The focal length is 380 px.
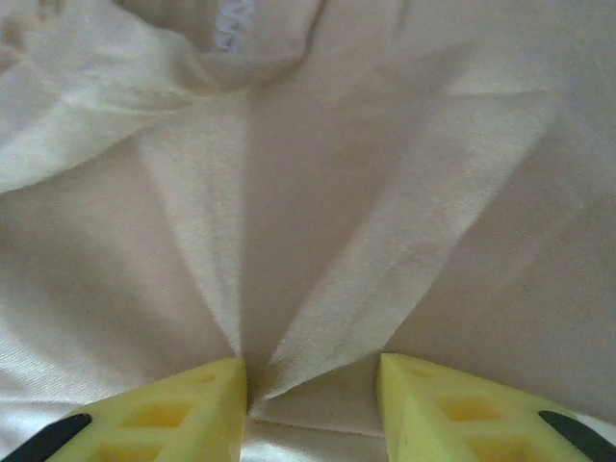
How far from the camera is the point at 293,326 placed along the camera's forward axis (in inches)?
3.57

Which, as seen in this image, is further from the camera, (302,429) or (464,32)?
(302,429)

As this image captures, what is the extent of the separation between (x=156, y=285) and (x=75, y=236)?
0.077 feet

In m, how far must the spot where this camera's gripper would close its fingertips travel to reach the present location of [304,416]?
0.012

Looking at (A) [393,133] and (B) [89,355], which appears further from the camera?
(B) [89,355]

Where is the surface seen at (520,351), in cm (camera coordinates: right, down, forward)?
(4.9, 2.8, 8.6)

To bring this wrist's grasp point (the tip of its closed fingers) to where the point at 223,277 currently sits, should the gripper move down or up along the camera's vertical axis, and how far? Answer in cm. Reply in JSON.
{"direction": "up", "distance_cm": 2.4}

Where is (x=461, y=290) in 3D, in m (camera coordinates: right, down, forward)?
(0.034, 0.013, 0.084)

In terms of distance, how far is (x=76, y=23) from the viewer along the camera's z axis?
8.0 centimetres

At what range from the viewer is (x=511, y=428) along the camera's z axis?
0.059 metres

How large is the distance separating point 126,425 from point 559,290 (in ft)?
0.295

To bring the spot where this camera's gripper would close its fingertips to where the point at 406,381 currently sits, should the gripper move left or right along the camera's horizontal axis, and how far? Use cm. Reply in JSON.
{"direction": "right", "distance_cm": 1.8}

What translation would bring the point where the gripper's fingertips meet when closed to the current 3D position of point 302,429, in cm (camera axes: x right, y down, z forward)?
(-0.3, 1.6, 0.3)

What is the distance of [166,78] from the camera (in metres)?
0.078

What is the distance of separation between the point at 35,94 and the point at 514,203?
10.6 cm

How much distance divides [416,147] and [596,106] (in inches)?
1.36

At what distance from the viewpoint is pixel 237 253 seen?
0.291 ft

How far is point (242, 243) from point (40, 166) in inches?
1.99

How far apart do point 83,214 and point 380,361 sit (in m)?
0.081

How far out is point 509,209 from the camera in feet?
0.257

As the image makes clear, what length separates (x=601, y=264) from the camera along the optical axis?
0.078m

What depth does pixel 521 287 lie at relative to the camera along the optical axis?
82 millimetres

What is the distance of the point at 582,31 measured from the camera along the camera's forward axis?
2.72 inches

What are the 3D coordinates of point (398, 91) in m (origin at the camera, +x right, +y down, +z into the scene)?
(0.018, -0.028, 0.075)
